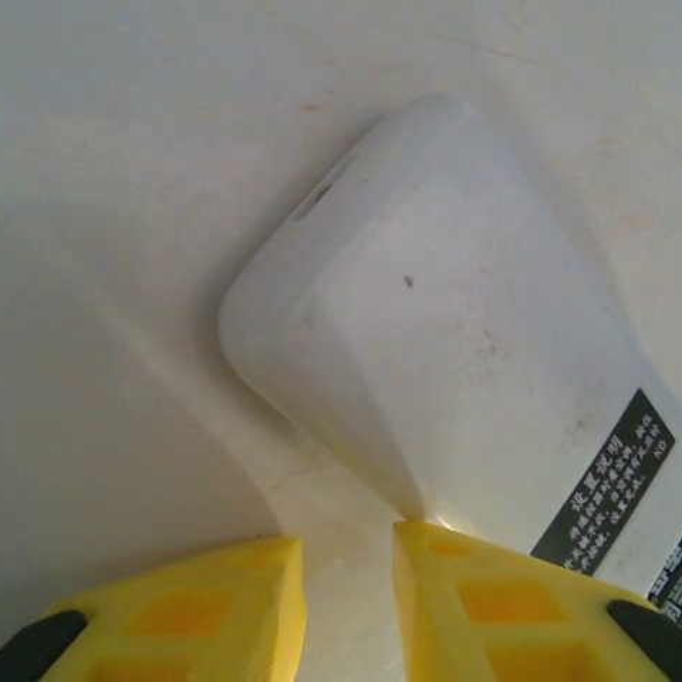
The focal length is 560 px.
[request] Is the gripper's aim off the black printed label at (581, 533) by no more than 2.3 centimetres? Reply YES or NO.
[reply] NO
